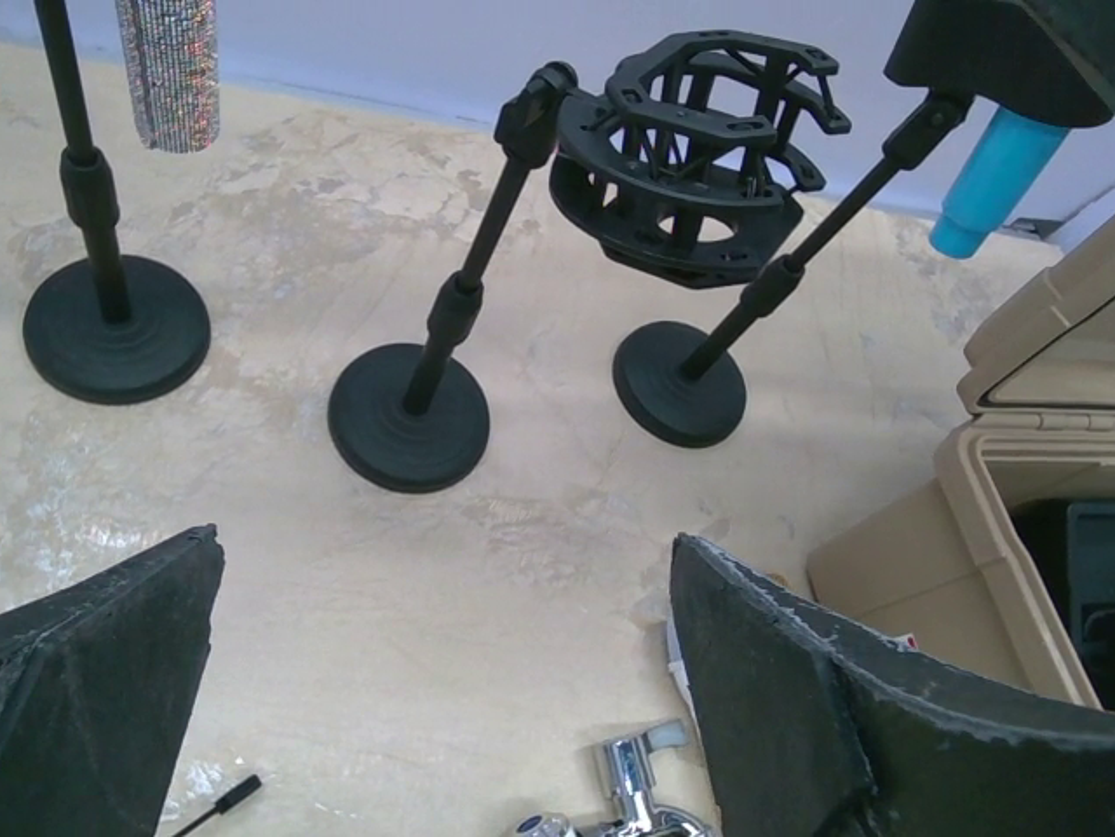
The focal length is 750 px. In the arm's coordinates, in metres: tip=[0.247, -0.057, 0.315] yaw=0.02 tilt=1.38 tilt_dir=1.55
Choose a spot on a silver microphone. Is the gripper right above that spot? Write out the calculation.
Silver microphone: at (169, 51)
Going straight down, the gripper lands at: (327, 750)
Gap right in the picture: about -0.108 m
Gap up in the picture: about 0.234 m
Picture right, in the arm's axes = (cos(yaw), sin(yaw)) = (cos(0.02), sin(0.02)) = (1.000, 0.020)
Picture up, in the arm's axes = (-sin(yaw), cos(yaw)) = (-0.020, 1.000)
Move = gap right * picture right + gap up * picture up = -0.108 * (1.000, 0.020) + 0.234 * (-0.020, 1.000) = (-0.113, 0.232) m
New position = tip + move = (0.247, -0.057) + (-0.113, 0.232) = (0.134, 0.175) m
Distance to move = sqrt((-0.113)^2 + 0.232^2) = 0.258 m
Lined up (within 0.02 m)? 0.258 >= 0.02, so no
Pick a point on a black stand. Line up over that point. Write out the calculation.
Black stand: at (114, 314)
Going straight down, the gripper lands at: (327, 750)
Gap right in the picture: about -0.160 m
Gap up in the picture: about 0.239 m
Picture right, in the arm's axes = (cos(yaw), sin(yaw)) = (cos(0.02), sin(0.02)) = (1.000, 0.020)
Picture up, in the arm's axes = (-sin(yaw), cos(yaw)) = (-0.020, 1.000)
Move = gap right * picture right + gap up * picture up = -0.160 * (1.000, 0.020) + 0.239 * (-0.020, 1.000) = (-0.165, 0.236) m
New position = tip + move = (0.247, -0.057) + (-0.165, 0.236) = (0.082, 0.179) m
Distance to move = sqrt((-0.165)^2 + 0.236^2) = 0.288 m
Lined up before the move (within 0.02 m)? 0.288 >= 0.02, so no
